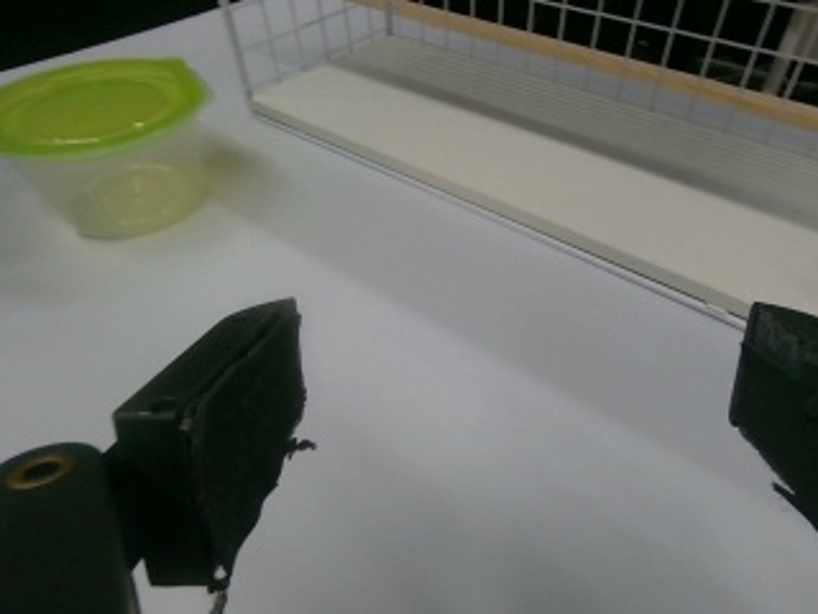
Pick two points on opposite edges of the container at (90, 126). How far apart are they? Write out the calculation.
Physical size ≈ 9.7 cm
Edges: (89, 62), (89, 236)
Apparent size = 236 − 62 = 174 px
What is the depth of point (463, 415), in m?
0.224
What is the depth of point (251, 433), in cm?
7.8
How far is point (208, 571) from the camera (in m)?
0.070
